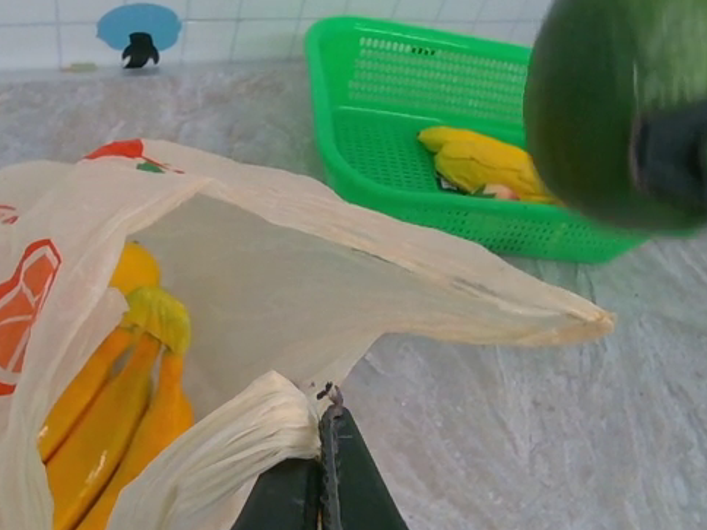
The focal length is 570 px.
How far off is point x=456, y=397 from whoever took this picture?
Roughly 18.0 inches from the viewpoint.
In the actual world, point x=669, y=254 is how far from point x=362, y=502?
Estimated: 26.8 inches.
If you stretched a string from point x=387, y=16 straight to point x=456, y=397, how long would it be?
It comes to 20.0 inches.
